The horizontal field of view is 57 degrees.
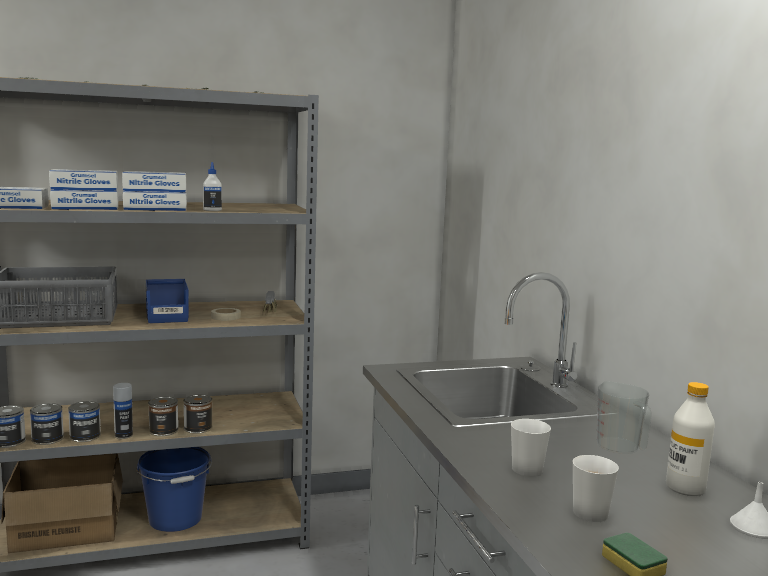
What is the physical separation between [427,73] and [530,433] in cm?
204.5

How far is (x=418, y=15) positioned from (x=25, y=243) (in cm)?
188.5

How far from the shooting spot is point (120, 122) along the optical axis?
111.60 inches

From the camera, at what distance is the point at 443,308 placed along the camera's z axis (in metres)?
3.343

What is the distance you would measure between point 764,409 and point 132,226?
2368 millimetres

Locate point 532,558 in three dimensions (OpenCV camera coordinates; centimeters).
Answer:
(26.6, 48.4, 127.5)

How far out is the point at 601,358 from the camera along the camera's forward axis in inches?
83.87

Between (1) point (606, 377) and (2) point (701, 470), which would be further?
(1) point (606, 377)

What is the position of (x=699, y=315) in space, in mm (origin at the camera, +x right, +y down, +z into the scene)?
(768, 67, 1734)

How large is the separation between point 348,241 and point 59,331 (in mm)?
1259

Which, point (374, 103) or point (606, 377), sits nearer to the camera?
point (606, 377)

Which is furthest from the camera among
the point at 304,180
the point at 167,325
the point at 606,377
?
the point at 304,180

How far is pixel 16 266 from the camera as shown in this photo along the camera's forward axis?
2.825 m

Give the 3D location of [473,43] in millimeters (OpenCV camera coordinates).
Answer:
(372, -1018, 2965)

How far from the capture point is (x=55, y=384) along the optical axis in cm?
295.3

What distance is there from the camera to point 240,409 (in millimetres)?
2987

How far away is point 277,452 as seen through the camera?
329.4cm

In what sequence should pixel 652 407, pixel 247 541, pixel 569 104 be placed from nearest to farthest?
pixel 652 407 < pixel 569 104 < pixel 247 541

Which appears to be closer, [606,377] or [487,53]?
[606,377]

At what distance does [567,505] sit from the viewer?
1461 mm

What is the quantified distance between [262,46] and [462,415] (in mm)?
1705

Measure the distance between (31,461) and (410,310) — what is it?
5.642 feet

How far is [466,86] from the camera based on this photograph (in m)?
3.042
